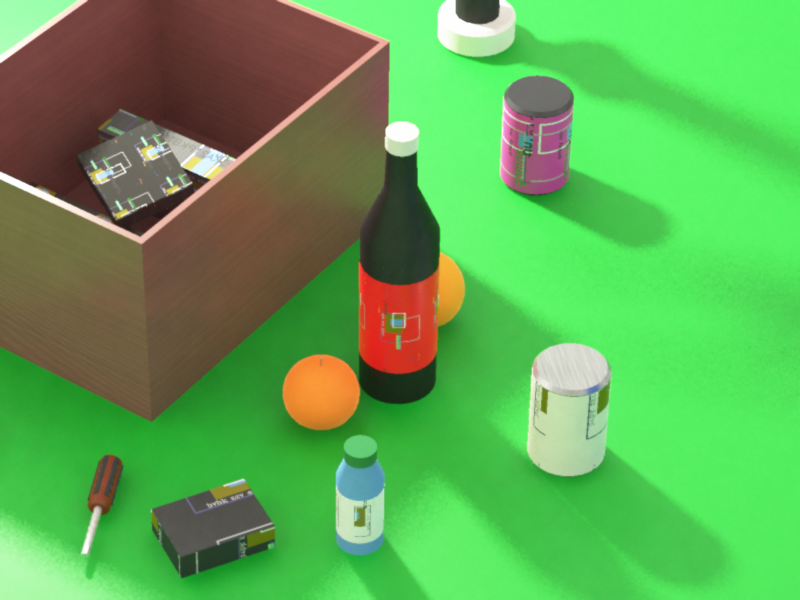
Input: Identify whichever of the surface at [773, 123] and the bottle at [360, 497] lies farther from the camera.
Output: Looks like the surface at [773, 123].
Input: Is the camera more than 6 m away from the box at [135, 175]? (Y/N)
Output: N
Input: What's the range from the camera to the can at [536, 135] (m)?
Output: Its depth is about 2.93 m.
